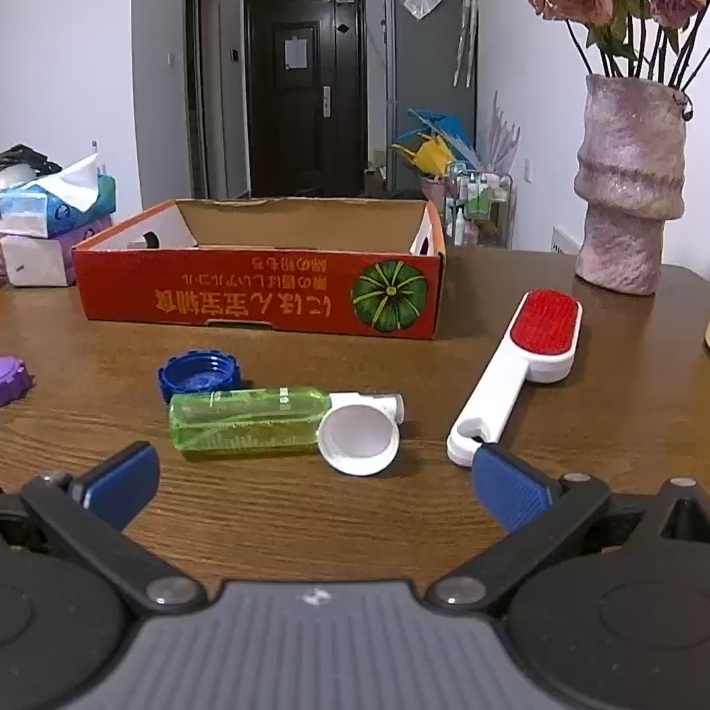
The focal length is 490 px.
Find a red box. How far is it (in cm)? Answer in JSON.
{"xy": [289, 264], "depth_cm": 37.6}
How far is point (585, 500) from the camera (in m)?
0.077
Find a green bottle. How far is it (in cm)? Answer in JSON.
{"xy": [278, 418], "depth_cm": 25.8}
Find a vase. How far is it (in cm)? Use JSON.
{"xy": [630, 177], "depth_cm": 42.0}
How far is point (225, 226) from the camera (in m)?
0.610
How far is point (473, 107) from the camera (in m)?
2.698
